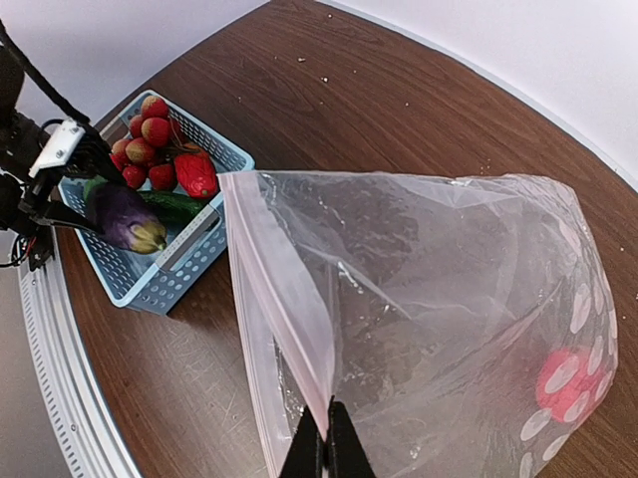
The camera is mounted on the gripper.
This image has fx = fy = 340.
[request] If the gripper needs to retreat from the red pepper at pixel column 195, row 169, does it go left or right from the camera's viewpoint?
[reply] Right
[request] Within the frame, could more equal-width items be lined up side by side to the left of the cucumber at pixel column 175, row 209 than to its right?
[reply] No
